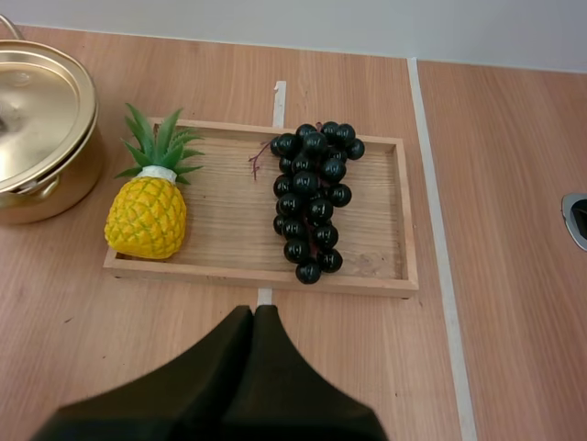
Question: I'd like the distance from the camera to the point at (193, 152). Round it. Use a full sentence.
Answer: The depth of the point at (193, 152) is 34 cm.

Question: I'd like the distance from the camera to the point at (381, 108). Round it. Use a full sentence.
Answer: The depth of the point at (381, 108) is 41 cm.

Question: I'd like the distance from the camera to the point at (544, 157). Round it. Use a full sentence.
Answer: The depth of the point at (544, 157) is 40 cm.

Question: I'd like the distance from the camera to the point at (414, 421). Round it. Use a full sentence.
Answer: The depth of the point at (414, 421) is 28 cm.

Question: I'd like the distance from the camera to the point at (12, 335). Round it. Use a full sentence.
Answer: The depth of the point at (12, 335) is 28 cm.

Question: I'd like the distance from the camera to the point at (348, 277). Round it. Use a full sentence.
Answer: The depth of the point at (348, 277) is 30 cm.

